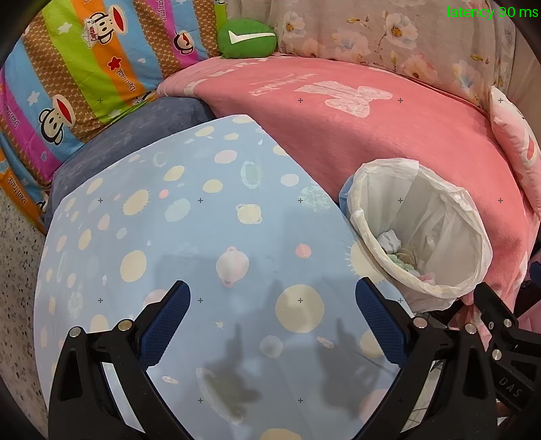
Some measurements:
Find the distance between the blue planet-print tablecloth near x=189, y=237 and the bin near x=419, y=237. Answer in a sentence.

The blue planet-print tablecloth near x=189, y=237 and the bin near x=419, y=237 sit about 17.5 inches from each other.

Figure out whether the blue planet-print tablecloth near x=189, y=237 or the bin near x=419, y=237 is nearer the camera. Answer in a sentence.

Between the bin near x=419, y=237 and the blue planet-print tablecloth near x=189, y=237, the one closer to the camera is the blue planet-print tablecloth.

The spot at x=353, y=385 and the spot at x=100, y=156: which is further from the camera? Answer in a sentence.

Between the spot at x=353, y=385 and the spot at x=100, y=156, the one lying at greater depth is the spot at x=100, y=156.

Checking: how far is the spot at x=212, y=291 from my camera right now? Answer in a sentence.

Along the camera's viewing axis, the spot at x=212, y=291 is 8.9 inches out.

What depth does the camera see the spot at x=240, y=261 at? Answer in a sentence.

The spot at x=240, y=261 lies at roughly 9.7 inches from the camera.

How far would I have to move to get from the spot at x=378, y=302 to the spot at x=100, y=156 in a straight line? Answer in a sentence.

A string stretched from the spot at x=378, y=302 to the spot at x=100, y=156 would measure 31.4 inches.

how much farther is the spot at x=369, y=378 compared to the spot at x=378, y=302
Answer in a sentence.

From the camera, the spot at x=369, y=378 is more distant than the spot at x=378, y=302 by 2.6 inches.

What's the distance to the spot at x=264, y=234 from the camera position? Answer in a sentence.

The estimated depth of the spot at x=264, y=234 from the camera is 10.5 inches.

